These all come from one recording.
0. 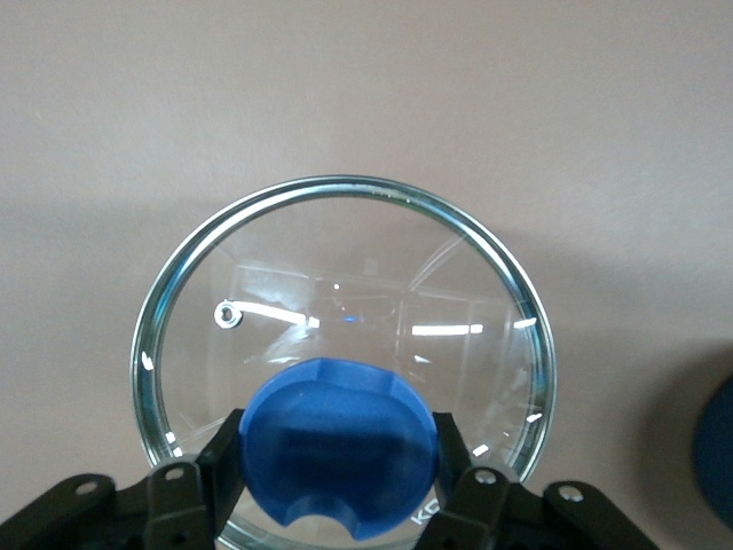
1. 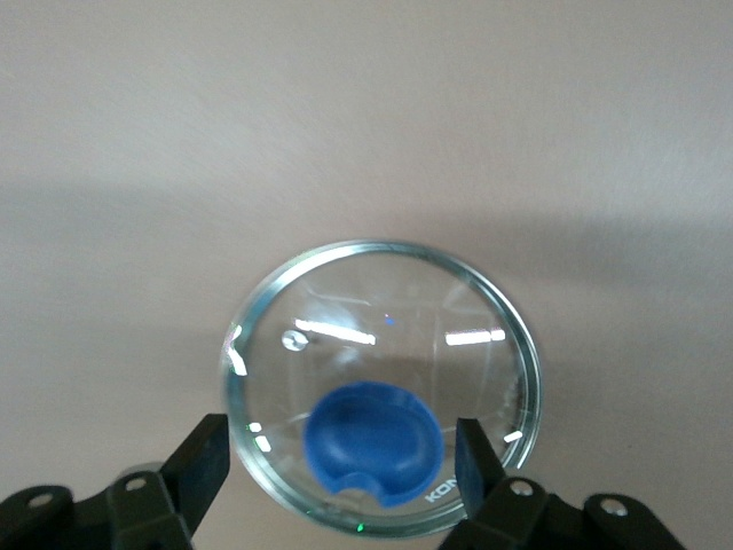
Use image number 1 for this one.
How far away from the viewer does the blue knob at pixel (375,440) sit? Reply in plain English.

About 0.190 m.

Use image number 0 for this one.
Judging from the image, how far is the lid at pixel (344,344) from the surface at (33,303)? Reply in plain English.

Roughly 0.256 m in a straight line.

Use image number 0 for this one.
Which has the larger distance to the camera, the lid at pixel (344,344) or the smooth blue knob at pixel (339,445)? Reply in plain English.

It's the lid.

